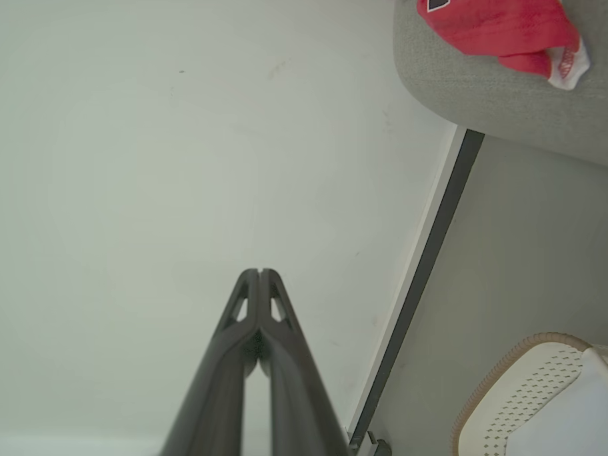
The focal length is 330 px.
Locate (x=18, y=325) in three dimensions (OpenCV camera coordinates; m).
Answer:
(-0.690, 0.233, 0.682)

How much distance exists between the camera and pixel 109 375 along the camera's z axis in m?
0.792

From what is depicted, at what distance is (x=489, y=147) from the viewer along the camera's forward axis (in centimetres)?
70.0

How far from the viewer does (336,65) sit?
60.9 cm

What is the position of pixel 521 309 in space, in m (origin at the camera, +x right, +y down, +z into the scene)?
(0.371, 0.140, 0.585)

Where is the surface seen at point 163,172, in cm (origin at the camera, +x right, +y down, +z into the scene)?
(-27.5, -11.0, 62.0)

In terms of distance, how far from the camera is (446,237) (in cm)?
79.7

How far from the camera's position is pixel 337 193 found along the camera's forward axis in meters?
0.710

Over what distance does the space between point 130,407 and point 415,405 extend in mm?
798

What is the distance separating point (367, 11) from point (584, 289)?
546 millimetres

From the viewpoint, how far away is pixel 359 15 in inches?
23.05

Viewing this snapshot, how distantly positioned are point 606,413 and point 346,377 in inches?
25.63

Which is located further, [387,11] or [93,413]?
[93,413]

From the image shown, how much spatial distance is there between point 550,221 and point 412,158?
26.5 cm

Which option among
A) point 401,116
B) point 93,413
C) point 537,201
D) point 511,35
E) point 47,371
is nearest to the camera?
point 511,35

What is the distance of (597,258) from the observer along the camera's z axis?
48.0 centimetres

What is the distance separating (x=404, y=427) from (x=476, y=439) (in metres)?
0.443

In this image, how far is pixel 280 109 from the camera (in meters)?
0.620

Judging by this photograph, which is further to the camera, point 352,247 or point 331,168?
point 352,247

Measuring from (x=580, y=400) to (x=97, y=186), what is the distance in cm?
83.9

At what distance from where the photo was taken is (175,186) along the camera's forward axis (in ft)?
2.085

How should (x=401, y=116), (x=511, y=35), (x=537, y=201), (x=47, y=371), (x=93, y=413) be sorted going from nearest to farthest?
(x=511, y=35), (x=537, y=201), (x=401, y=116), (x=47, y=371), (x=93, y=413)

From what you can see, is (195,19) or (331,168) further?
(331,168)
